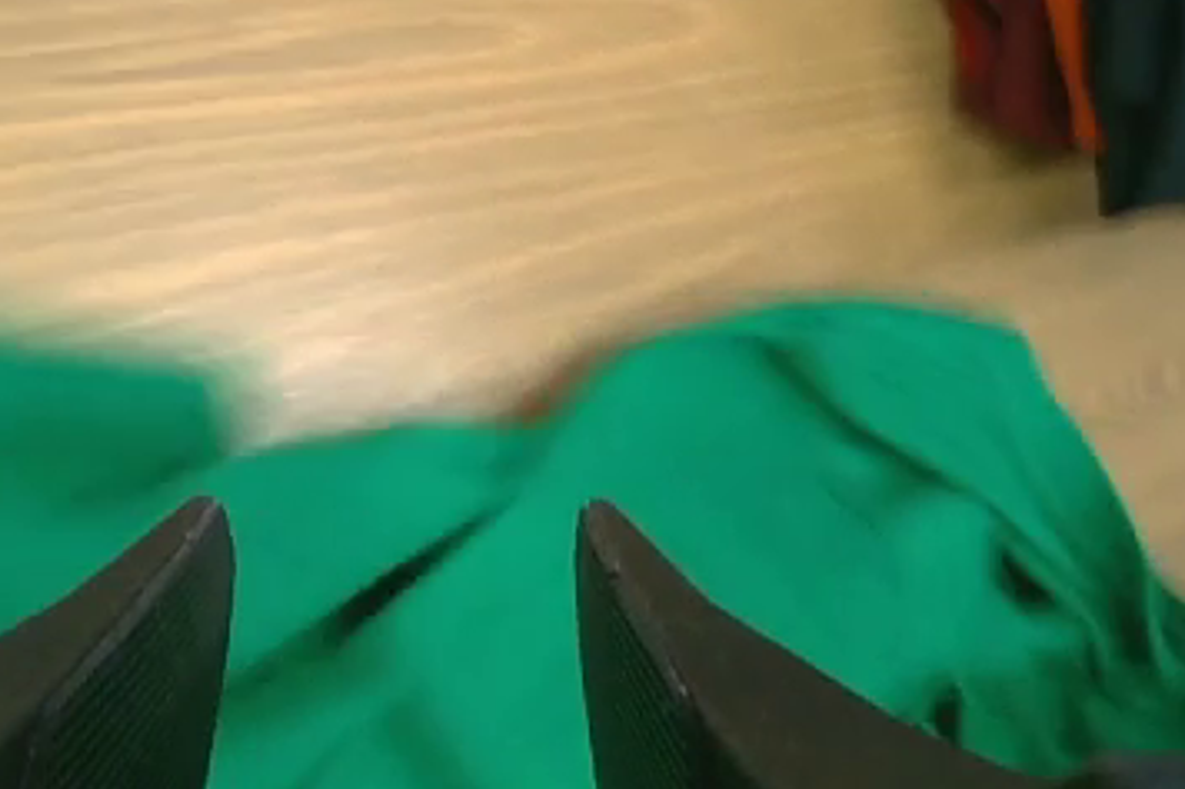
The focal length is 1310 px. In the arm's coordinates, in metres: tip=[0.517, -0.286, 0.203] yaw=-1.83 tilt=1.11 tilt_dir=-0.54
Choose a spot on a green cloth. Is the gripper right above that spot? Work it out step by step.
Green cloth: at (867, 481)
Going straight down, the gripper lands at: (54, 556)
Error right in the image ≈ 0.240 m
Error up in the image ≈ 0.022 m
Image right, in the arm's axes = (cos(yaw), sin(yaw)) = (cos(-1.83), sin(-1.83)) = (-0.256, -0.967)
Image up, in the arm's axes = (-sin(yaw), cos(yaw)) = (0.967, -0.256)
Move = error right × image right + error up × image up = 0.240 × (-0.256, -0.967) + 0.022 × (0.967, -0.256) = (-0.040, -0.238) m
Target = tip + move = (0.517, -0.286) + (-0.040, -0.238) = (0.477, -0.524) m
Length of the move = √((-0.040)² + (-0.238)²) = 0.241 m
Lined up (within 0.02 m)? 0.241 ≥ 0.02, so no
